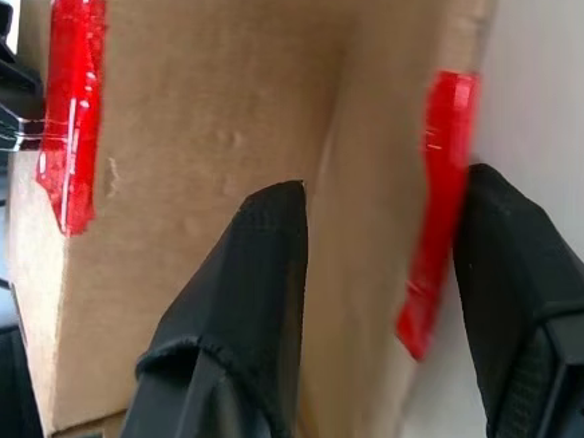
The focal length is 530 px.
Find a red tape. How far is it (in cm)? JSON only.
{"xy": [452, 101], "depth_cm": 8.0}
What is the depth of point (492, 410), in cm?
7.0
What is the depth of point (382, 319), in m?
0.092
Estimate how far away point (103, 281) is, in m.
0.106
